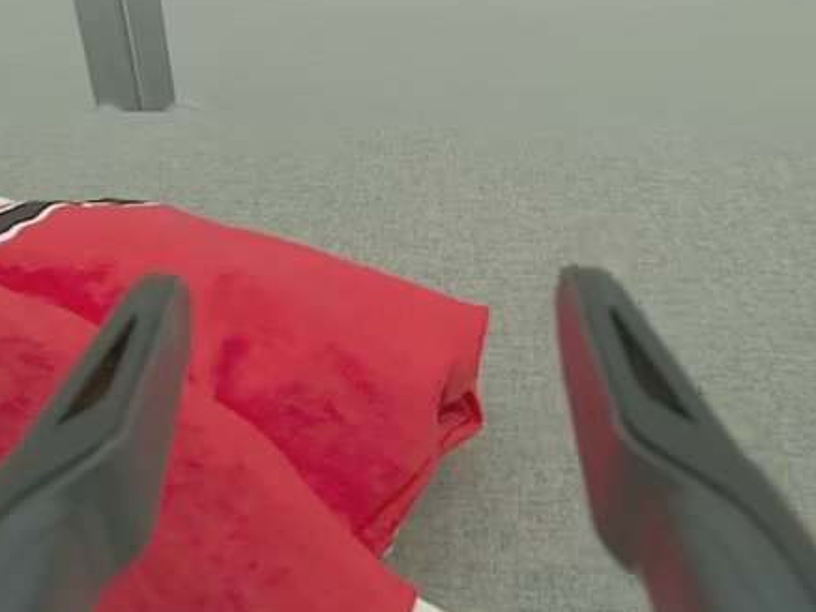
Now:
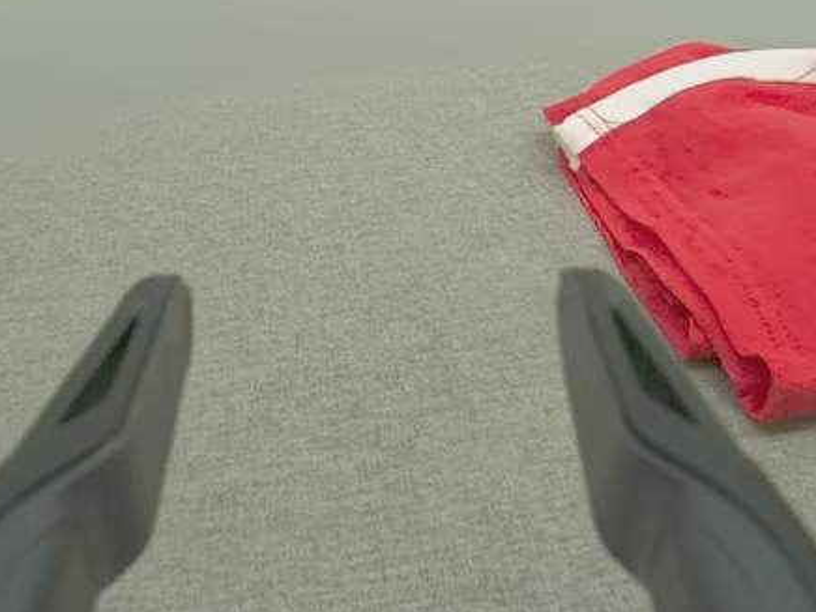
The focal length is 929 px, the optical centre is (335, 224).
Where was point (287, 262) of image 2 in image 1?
hidden
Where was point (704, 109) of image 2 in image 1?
out of view
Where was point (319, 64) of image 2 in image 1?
[559, 90]
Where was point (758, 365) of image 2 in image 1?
out of view
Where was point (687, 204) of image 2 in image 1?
out of view
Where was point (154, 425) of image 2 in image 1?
on the gripper
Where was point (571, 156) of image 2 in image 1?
out of view
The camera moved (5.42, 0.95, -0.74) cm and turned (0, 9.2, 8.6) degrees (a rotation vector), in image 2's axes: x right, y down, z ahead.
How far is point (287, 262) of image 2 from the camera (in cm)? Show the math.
Match in image 1: hidden, so can't triangulate
Depth: about 32.2 cm
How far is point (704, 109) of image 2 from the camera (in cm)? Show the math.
Match in image 1: out of view, so can't triangulate
Depth: about 32.8 cm
